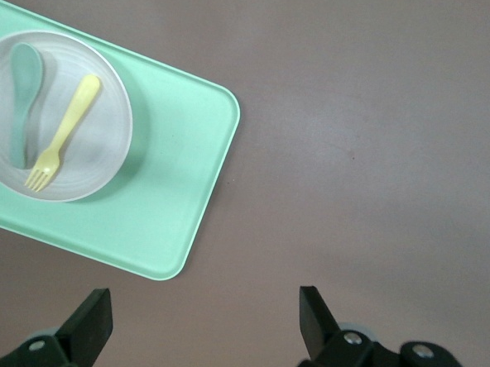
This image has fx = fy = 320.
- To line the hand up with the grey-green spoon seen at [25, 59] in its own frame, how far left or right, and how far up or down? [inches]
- left: 8.5 inches / up: 6.7 inches
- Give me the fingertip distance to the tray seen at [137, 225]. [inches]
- 10.9 inches
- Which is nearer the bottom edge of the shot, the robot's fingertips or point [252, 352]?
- point [252, 352]
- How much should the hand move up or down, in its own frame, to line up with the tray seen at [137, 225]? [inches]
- down: 1.3 inches
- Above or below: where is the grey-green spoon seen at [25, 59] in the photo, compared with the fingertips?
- above
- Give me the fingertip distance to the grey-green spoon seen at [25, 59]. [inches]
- 13.8 inches
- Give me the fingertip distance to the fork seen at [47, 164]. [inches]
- 12.7 inches
